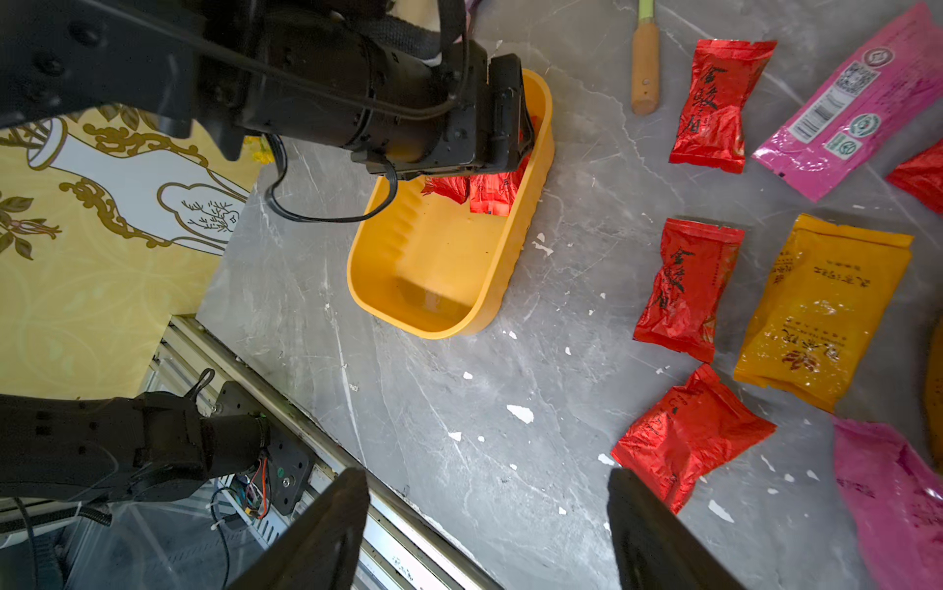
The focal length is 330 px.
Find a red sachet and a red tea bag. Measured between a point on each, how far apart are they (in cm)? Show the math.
Red sachet: at (728, 66), depth ≈ 25.9 cm
Red tea bag: at (676, 324), depth ≈ 24.8 cm
Offset in the image plane ≈ 19.4 cm
Depth offset = 25.9 - 24.8 = 1.1 cm
Distance = sqrt(offset in the image plane^2 + depth offset^2) = sqrt(19.4^2 + 1.1^2) = 19.4 cm
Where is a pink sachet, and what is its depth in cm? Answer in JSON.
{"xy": [862, 91], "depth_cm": 22.2}
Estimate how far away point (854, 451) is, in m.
0.193
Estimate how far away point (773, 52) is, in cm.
28.5
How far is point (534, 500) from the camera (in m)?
0.284
